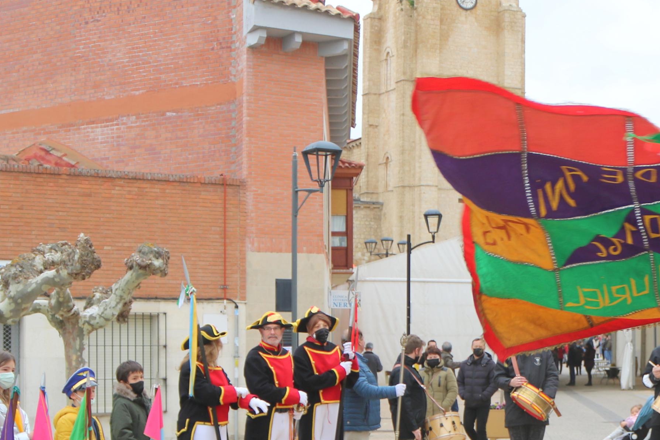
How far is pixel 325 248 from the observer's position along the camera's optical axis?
28.6m

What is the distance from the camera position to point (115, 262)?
73.6ft

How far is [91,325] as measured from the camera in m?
16.0

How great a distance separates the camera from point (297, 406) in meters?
10.6

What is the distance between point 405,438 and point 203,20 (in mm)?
13621

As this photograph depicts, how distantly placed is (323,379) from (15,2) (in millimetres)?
18740

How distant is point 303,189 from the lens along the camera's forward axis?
21220 mm

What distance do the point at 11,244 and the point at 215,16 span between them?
5.91 metres

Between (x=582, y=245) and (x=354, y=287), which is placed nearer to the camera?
(x=582, y=245)

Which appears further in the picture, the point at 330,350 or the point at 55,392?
the point at 55,392

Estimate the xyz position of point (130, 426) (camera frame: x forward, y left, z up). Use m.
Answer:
(9.11, 1.45, -1.51)

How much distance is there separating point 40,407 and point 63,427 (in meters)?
1.09

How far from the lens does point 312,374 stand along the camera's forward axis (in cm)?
1085

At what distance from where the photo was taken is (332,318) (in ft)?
36.4

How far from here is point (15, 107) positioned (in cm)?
2722

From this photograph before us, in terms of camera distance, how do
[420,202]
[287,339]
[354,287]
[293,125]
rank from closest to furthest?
[287,339] → [293,125] → [354,287] → [420,202]

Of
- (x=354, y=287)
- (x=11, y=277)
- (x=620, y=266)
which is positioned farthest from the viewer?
(x=354, y=287)

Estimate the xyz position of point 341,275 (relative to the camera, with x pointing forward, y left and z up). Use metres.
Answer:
(40.81, -0.37, -1.83)

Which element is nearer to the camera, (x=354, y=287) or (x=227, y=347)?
(x=227, y=347)

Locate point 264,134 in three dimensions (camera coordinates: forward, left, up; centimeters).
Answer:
(2342, 118, 159)

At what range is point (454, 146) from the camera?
5957mm

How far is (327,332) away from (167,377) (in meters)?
10.5

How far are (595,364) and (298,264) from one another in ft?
98.2
